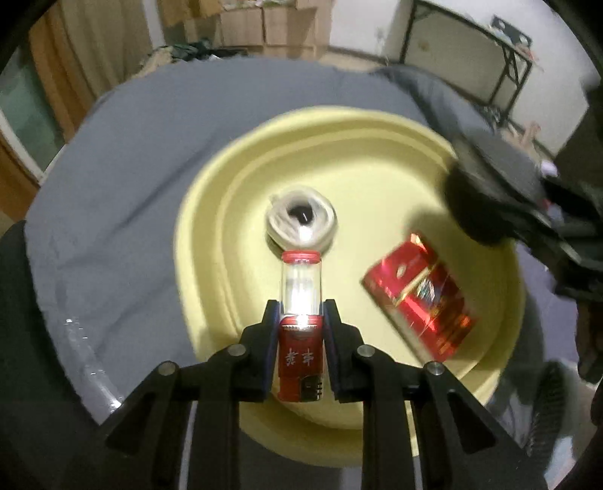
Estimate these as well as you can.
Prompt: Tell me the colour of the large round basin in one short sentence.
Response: The basin is pale yellow.

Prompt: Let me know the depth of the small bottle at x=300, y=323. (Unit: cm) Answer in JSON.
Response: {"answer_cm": 10.4}

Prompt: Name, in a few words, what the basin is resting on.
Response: A grey-blue cloth

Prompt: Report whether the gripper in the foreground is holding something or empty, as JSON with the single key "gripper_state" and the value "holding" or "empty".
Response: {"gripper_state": "holding"}

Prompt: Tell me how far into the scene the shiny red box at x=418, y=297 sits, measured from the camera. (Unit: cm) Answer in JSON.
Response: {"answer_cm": 13.0}

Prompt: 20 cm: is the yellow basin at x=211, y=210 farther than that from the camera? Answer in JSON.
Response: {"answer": false}

